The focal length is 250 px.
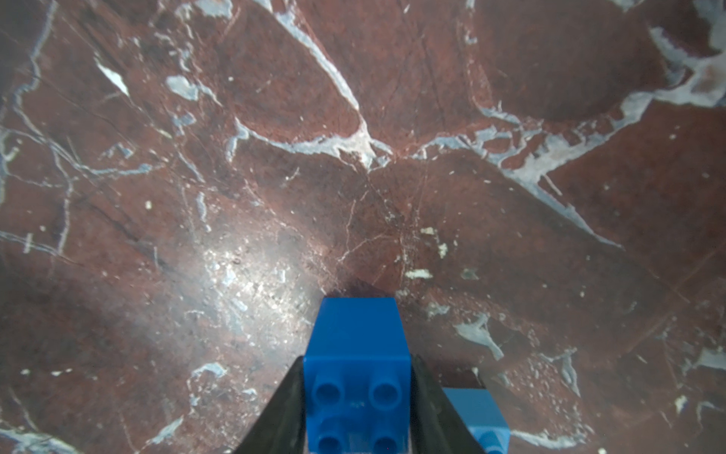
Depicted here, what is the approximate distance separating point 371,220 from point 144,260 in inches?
3.98

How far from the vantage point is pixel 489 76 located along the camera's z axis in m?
0.097

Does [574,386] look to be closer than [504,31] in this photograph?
No

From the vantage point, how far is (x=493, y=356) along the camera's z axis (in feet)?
0.379

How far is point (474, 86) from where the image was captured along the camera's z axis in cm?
9.8

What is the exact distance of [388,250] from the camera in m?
0.109

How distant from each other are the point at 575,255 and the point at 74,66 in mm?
216

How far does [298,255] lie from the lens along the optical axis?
11.0 centimetres

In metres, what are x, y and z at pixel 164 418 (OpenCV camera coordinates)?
(-0.094, 0.089, 0.124)

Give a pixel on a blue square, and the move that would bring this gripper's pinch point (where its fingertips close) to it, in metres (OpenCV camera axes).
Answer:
(355,334), offset (-0.001, -0.015, -0.008)

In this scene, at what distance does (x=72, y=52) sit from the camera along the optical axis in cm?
10.0

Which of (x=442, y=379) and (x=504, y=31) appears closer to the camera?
(x=504, y=31)

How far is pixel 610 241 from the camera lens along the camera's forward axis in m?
0.106

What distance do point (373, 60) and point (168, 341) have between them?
0.145 metres

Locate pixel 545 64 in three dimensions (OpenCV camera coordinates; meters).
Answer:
(0.072, -0.056, 0.096)

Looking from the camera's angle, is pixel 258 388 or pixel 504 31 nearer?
pixel 504 31

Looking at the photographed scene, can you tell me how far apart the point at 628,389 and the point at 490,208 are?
0.341 feet

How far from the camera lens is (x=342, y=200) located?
0.348 feet
